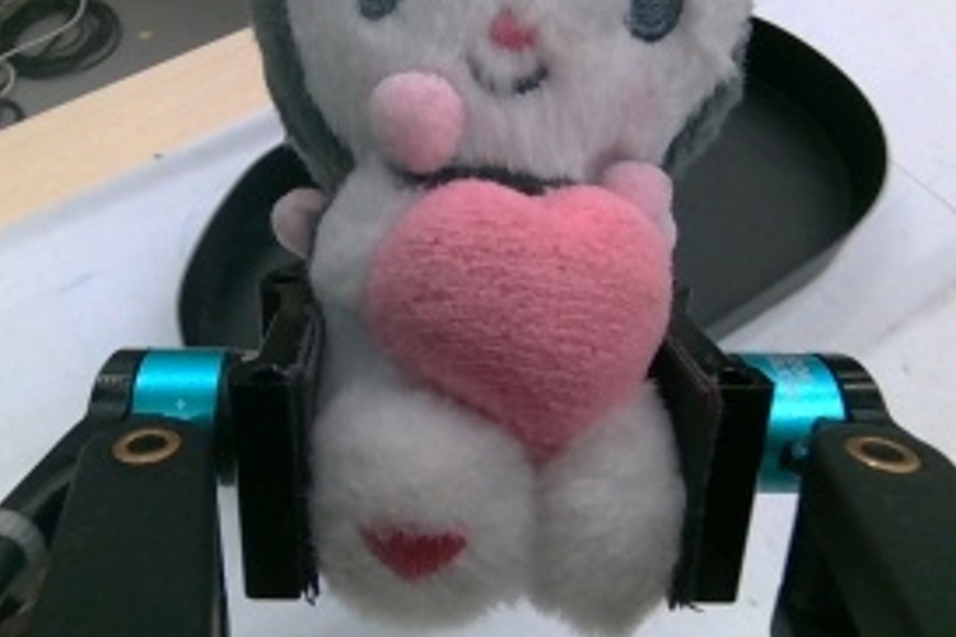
The straight-line distance between the pink heart near (520, 285) and the tray near (782, 187) is 316 millimetres.
From the look of it, the tray near (782, 187) is 327 millimetres from the camera.
In reality, the pink heart near (520, 285) is 23 millimetres wide.
